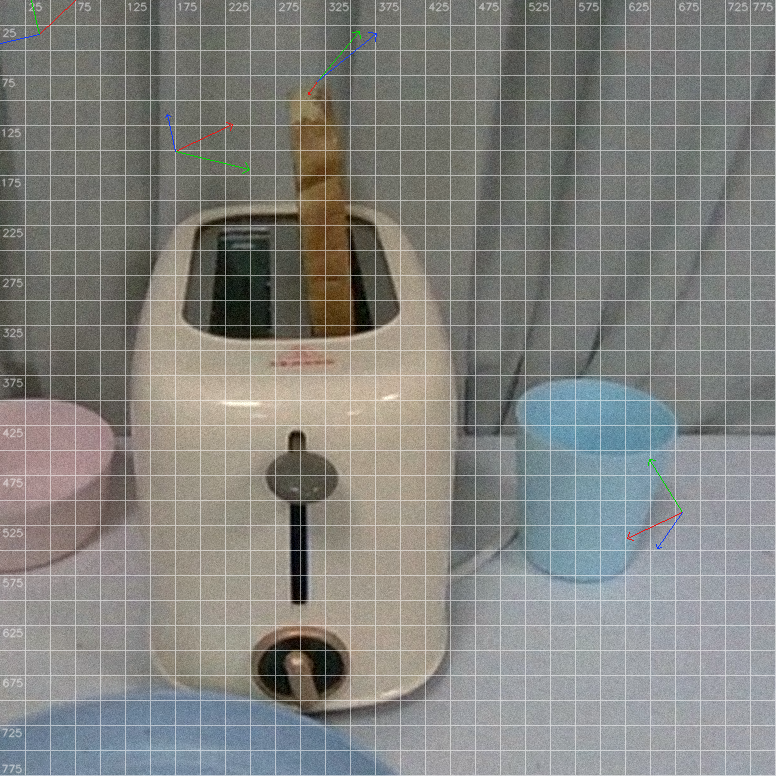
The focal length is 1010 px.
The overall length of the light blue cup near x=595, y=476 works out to 10.2 centimetres.
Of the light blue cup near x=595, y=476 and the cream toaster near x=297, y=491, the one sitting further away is the light blue cup.
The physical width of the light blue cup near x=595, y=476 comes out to 6.6 centimetres.
